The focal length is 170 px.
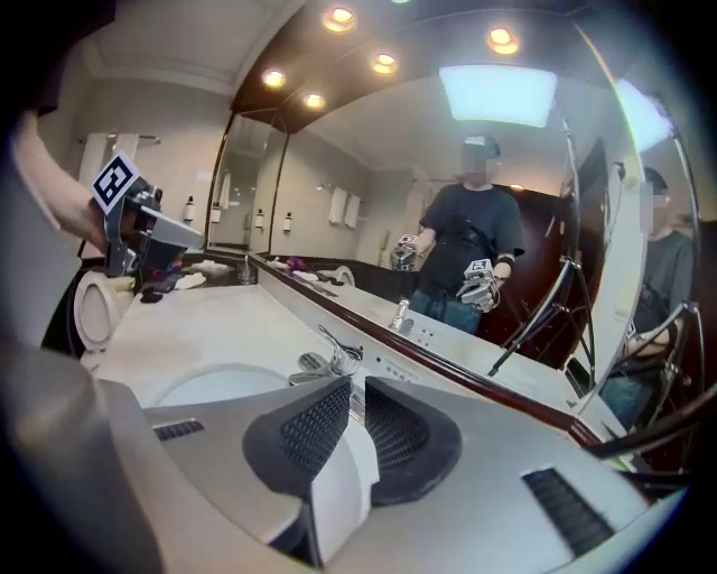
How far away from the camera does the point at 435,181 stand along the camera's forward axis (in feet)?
5.448

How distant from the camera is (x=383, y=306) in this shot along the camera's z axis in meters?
0.934

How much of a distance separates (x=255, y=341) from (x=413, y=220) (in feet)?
6.668

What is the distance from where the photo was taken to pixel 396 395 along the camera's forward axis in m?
0.083

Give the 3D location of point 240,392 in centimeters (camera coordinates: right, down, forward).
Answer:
(-23.2, 19.9, 25.7)

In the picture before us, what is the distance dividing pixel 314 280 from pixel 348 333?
2.605ft

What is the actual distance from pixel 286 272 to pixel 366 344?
18.83 inches

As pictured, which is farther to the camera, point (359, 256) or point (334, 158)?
point (359, 256)

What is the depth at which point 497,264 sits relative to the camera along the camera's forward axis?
0.610 metres

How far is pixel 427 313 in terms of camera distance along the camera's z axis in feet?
2.975

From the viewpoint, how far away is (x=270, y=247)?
4.455 feet

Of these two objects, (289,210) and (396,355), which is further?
(289,210)

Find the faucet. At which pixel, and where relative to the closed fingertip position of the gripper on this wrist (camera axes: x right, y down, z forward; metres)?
(335, 362), offset (-0.037, 0.076, 0.180)

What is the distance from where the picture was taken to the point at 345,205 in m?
1.710

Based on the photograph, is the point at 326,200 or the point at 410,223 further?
the point at 410,223

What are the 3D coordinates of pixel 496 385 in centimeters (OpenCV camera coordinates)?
(23.5, 16.4, 22.2)

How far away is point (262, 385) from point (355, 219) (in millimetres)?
1864

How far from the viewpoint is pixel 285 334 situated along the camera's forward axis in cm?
48.3
